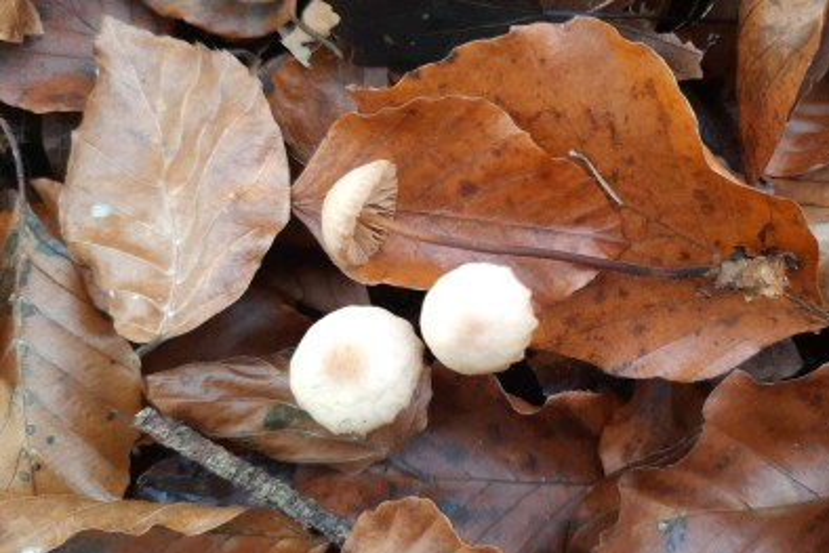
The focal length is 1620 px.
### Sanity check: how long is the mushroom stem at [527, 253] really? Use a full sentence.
A ruler laid along the mushroom stem at [527, 253] would read about 6.8 cm.

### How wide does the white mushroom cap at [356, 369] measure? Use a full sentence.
The real-world width of the white mushroom cap at [356, 369] is close to 2.5 cm.

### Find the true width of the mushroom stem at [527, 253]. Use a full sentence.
The mushroom stem at [527, 253] is roughly 0.2 cm across.

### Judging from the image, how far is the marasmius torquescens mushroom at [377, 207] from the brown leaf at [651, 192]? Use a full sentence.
The marasmius torquescens mushroom at [377, 207] and the brown leaf at [651, 192] sit about 5.4 cm from each other.

